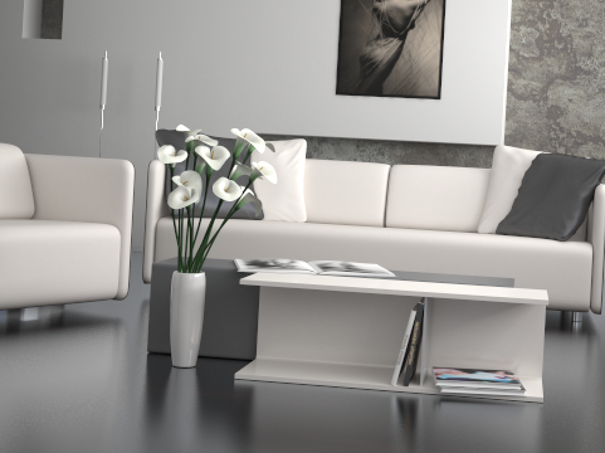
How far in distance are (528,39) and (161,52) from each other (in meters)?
2.65

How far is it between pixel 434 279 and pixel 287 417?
0.94 m

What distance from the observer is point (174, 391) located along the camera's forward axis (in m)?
3.34

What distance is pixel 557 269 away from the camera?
16.8 ft

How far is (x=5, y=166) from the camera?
510 centimetres

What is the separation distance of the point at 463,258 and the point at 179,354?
1.93 meters

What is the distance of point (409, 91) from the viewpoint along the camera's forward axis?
7648 mm

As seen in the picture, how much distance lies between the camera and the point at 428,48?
7.60m

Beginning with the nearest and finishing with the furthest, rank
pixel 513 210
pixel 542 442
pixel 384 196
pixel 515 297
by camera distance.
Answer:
1. pixel 542 442
2. pixel 515 297
3. pixel 513 210
4. pixel 384 196

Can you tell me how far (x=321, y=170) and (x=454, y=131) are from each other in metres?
1.90

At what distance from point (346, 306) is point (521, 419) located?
2.73 ft

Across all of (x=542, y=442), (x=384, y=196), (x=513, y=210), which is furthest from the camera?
(x=384, y=196)

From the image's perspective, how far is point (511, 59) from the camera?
7.75 m

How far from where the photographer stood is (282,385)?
349 centimetres

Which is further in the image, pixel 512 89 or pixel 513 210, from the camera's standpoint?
pixel 512 89

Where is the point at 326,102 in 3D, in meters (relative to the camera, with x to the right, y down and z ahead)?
(0.17, -0.88, 7.80)

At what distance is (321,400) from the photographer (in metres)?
3.29

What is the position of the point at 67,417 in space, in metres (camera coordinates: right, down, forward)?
(-0.61, 0.49, 2.99)

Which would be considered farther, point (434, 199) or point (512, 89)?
point (512, 89)

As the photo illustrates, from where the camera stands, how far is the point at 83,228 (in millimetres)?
4703

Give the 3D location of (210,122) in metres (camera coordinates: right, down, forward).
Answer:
(-0.65, -0.75, 8.00)

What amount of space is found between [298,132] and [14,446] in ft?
17.5

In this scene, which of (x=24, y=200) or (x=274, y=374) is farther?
(x=24, y=200)
